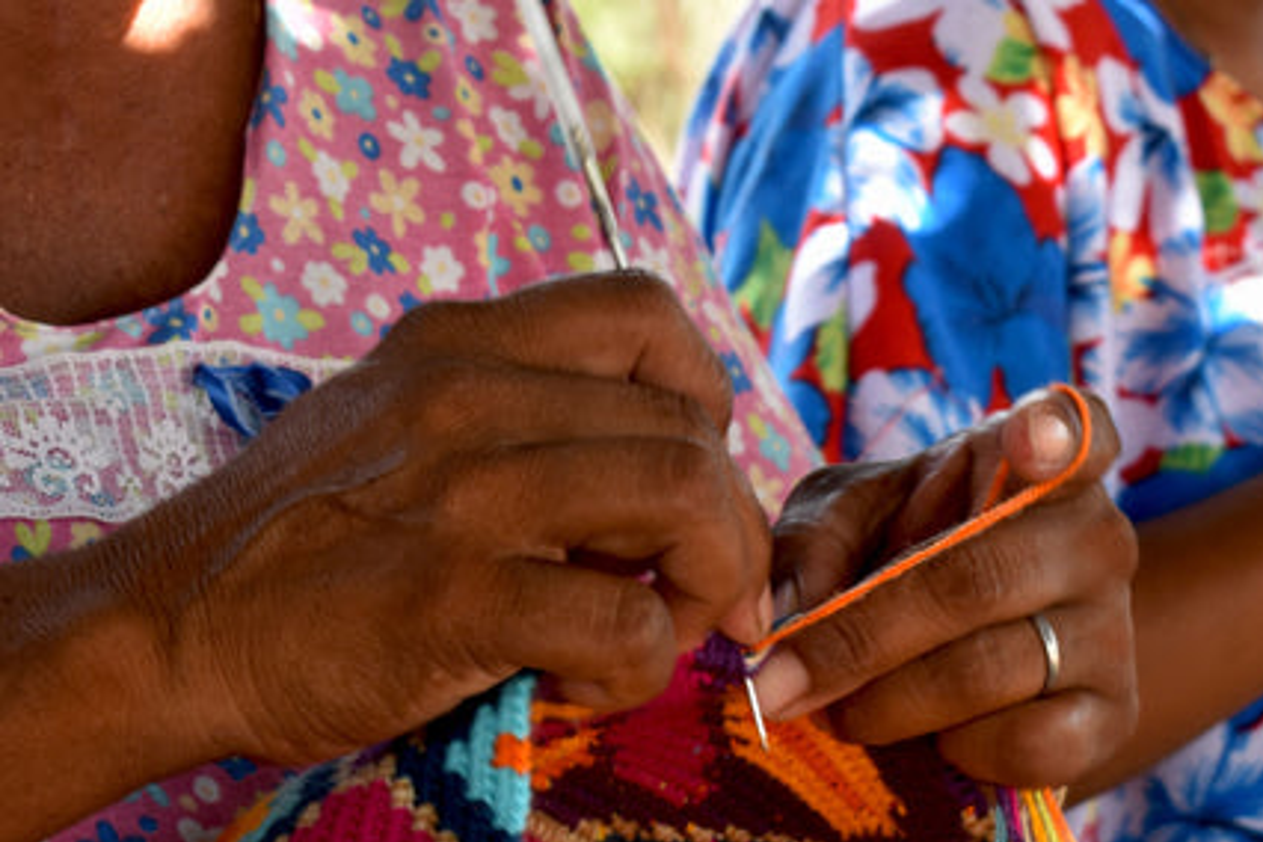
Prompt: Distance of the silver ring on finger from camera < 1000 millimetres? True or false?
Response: true

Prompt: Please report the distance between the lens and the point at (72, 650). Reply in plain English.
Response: The point at (72, 650) sits about 533 millimetres away.

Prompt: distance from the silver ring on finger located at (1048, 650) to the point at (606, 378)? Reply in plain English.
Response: Close to 151 millimetres.

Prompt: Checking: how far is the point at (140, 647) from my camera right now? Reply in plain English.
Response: Depth: 535 millimetres.

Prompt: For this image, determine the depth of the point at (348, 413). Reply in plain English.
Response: Somewhere near 546 millimetres.

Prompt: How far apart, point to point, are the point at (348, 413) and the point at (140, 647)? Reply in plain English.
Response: Looks like 67 millimetres.

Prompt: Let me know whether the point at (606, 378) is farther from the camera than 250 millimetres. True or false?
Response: true

